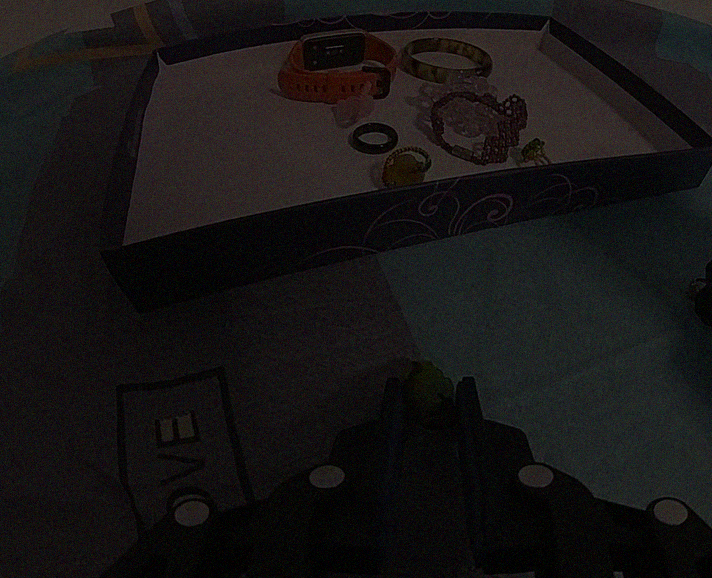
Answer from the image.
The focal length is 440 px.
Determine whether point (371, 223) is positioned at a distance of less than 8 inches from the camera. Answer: Yes.
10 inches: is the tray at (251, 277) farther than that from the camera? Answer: No.
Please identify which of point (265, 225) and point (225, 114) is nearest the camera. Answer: Point (265, 225).
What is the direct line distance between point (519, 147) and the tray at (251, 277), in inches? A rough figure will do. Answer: 6 inches.
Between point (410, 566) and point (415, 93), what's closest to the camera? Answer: Point (410, 566).
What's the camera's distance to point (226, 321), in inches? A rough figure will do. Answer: 6 inches.
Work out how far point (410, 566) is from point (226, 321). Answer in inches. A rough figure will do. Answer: 4 inches.
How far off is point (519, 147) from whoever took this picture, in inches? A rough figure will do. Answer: 8 inches.
